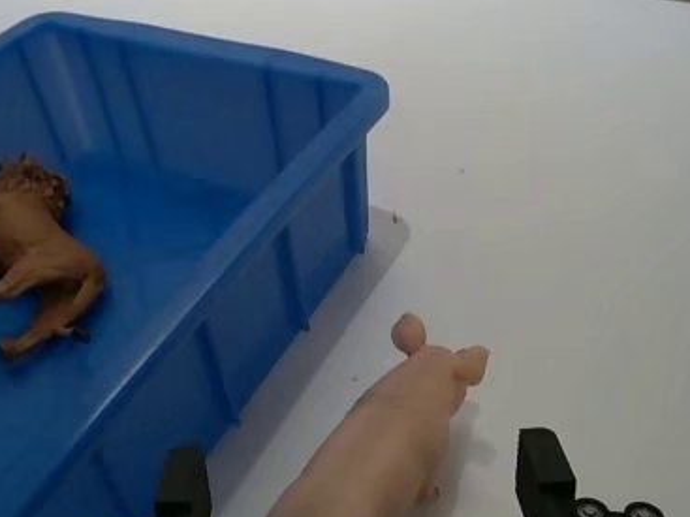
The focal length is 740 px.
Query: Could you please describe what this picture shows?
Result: A pinkish toy pig lies on a white surface between the dark tips of a gripper, next to a blue plastic bin with a brown toy animal inside.
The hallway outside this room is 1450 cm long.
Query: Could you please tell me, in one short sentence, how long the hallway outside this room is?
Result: The hallway is 1450 cm long.
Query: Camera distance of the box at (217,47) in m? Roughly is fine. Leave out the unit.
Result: 0.30
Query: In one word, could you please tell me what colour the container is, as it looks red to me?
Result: Blue
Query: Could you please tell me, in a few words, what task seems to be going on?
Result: Putting toy animals in a bin.
